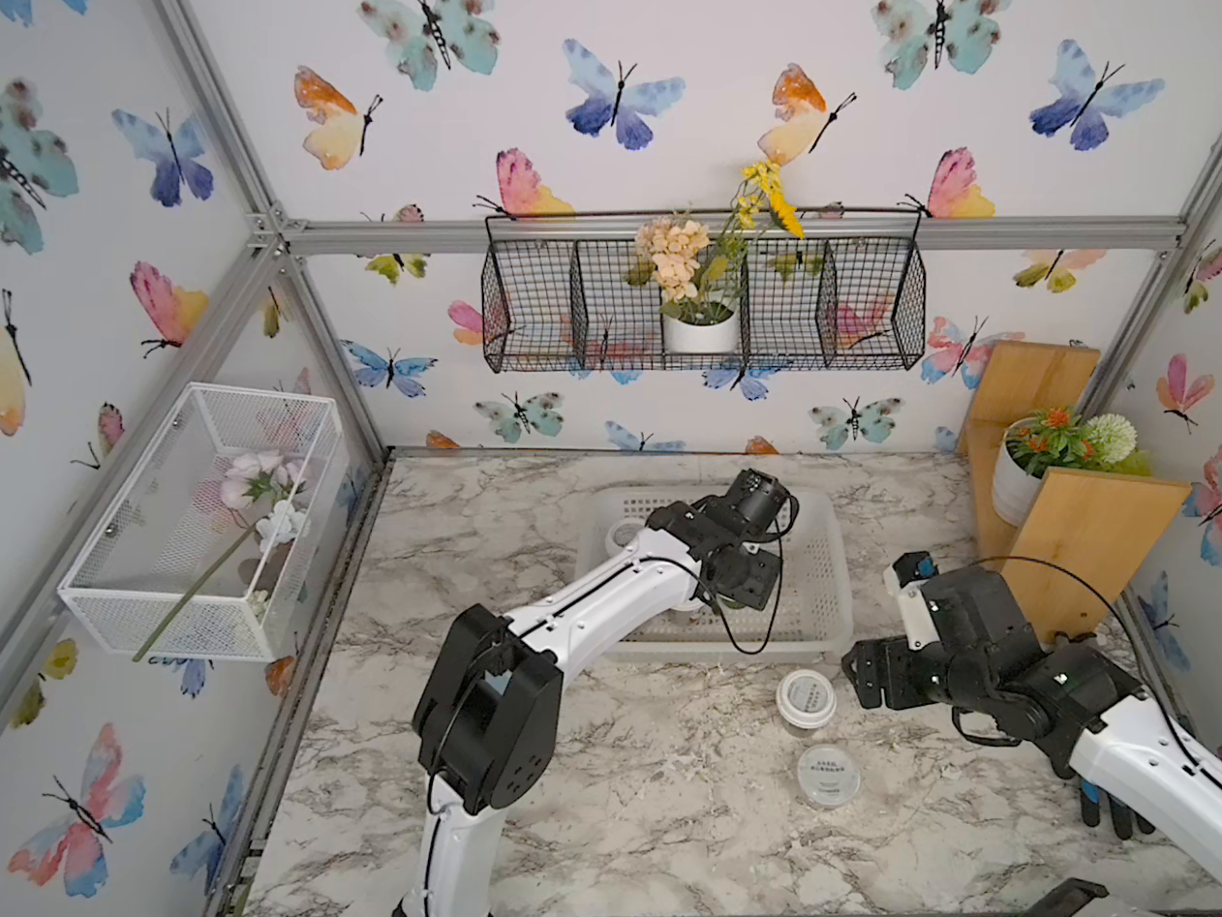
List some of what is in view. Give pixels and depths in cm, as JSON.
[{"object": "wooden corner shelf", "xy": [1088, 536], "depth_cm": 85.1}, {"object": "white pot green plant", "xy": [1050, 438], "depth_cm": 91.5}, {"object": "white pot beige flowers", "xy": [699, 314], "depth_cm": 94.0}, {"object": "yogurt cup without cap", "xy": [829, 776], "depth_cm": 83.5}]
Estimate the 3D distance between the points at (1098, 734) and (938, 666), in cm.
16.7
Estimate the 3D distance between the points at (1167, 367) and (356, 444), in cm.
124.6
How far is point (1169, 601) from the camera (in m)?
1.03
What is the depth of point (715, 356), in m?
0.93
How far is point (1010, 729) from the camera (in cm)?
56.3
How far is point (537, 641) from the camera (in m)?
0.53
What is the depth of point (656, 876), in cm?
81.8
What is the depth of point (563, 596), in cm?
56.6
